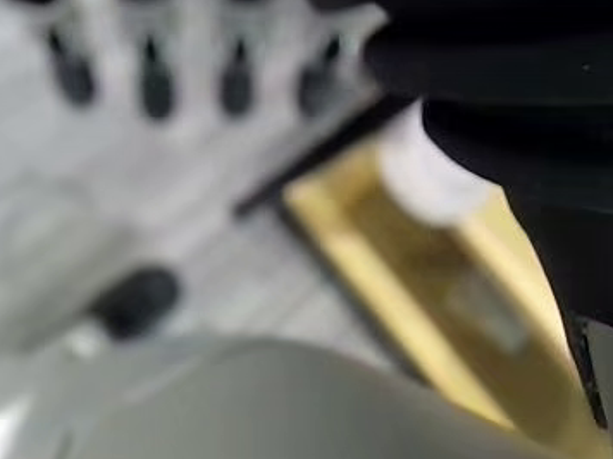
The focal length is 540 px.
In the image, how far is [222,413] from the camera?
0.136 m

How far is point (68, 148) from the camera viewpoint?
1.913 feet

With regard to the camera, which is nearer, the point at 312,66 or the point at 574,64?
the point at 574,64

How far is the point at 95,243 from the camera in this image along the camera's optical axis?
582 mm

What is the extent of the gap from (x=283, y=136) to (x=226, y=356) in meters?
0.560

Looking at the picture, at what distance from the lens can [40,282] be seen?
0.554 metres

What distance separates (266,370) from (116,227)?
1.627 feet

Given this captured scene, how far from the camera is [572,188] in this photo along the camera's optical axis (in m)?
0.091

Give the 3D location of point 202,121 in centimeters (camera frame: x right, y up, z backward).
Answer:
(-12.9, 13.5, -65.3)

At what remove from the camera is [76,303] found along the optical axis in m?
0.565

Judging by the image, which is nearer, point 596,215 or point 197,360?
point 596,215

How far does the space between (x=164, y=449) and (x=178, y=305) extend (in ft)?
1.592

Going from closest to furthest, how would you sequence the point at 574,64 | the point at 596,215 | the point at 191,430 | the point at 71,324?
the point at 574,64 < the point at 596,215 < the point at 191,430 < the point at 71,324

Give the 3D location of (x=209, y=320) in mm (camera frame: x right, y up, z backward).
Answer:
(-113, -106, -620)

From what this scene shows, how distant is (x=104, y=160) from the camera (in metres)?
0.597

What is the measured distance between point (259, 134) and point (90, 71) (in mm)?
544

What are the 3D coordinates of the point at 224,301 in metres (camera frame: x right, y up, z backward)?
(-0.097, -0.086, -0.634)

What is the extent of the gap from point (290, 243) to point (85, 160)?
0.875 ft

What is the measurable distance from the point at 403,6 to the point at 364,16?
8.5 cm

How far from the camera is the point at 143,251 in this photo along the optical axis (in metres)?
0.604

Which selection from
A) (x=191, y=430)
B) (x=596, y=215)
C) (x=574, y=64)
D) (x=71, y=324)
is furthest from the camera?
(x=71, y=324)

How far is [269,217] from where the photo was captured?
668 mm

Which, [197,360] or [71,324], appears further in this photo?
[71,324]
